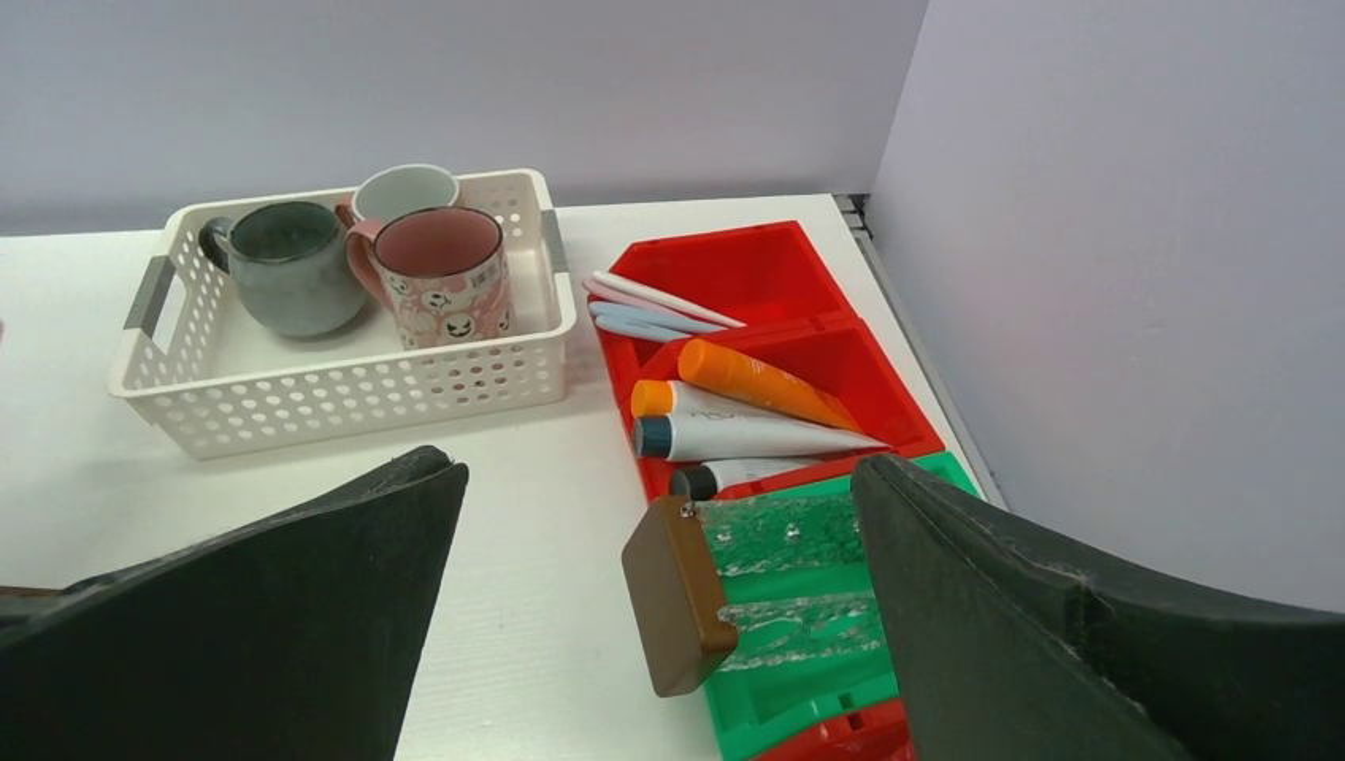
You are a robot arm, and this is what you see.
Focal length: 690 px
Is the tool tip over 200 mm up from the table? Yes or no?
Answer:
Yes
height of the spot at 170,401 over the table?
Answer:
74 mm
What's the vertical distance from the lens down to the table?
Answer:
413 mm
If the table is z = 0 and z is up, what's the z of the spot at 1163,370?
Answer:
125 mm
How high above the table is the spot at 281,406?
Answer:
49 mm
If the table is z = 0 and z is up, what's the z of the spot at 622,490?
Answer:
0 mm
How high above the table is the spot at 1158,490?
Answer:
70 mm
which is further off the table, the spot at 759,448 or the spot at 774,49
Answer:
The spot at 774,49
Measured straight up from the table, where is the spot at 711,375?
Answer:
90 mm
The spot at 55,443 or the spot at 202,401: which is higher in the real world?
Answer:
The spot at 202,401
